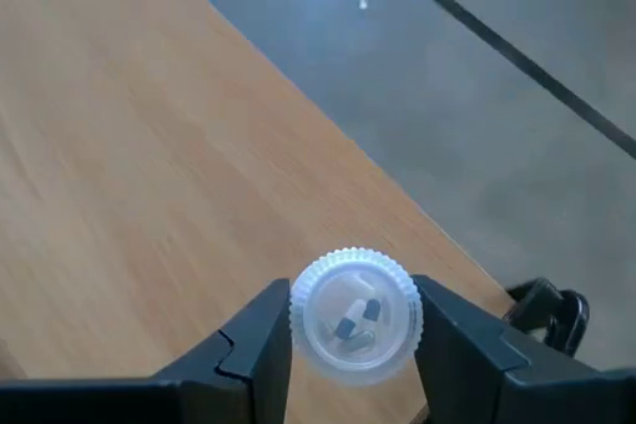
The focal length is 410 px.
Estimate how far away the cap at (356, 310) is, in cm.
9.0
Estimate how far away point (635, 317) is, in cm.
110.1
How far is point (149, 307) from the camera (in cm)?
19.3
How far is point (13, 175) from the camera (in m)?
0.207
